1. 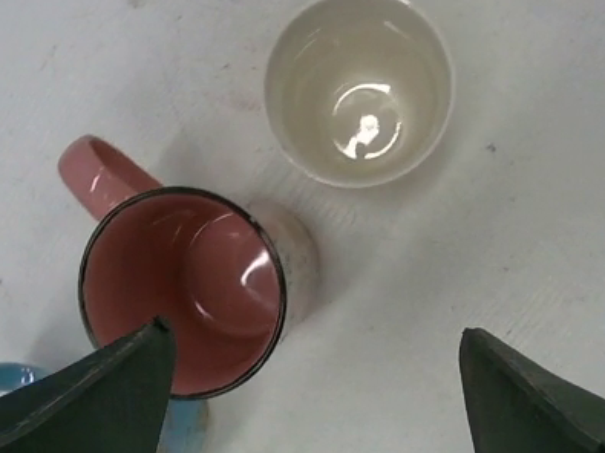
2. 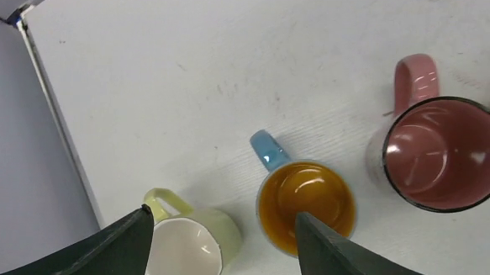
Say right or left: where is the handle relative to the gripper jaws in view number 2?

right

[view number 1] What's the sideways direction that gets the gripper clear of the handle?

right

